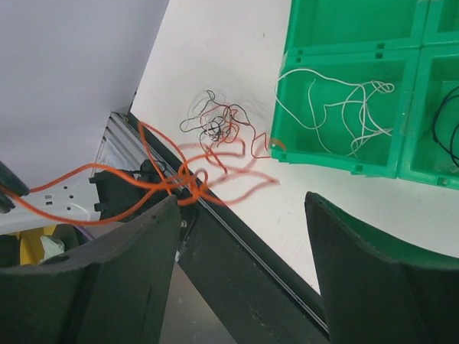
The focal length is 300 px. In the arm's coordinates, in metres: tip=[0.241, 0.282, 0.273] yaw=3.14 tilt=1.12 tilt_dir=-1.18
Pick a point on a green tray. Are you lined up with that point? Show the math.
Green tray: pixel (340, 14)
Going straight down, the gripper lands at: (383, 196)
Gap right in the picture: about -0.039 m
Gap up in the picture: about 0.239 m
Picture right, in the arm's axes = (cos(yaw), sin(yaw)) = (cos(3.14), sin(3.14)) = (-1.000, 0.002)
Picture up, in the arm's axes = (-sin(yaw), cos(yaw)) = (-0.002, -1.000)
Move = gap right * picture right + gap up * picture up = -0.039 * (-1.000, 0.002) + 0.239 * (-0.002, -1.000) = (0.039, -0.239) m
Goal = tip + move = (0.241, 0.282) + (0.039, -0.239) = (0.280, 0.043) m
Length of the move = sqrt(0.039^2 + (-0.239)^2) = 0.242 m
Lined up (within 0.02 m)? 0.242 >= 0.02, so no
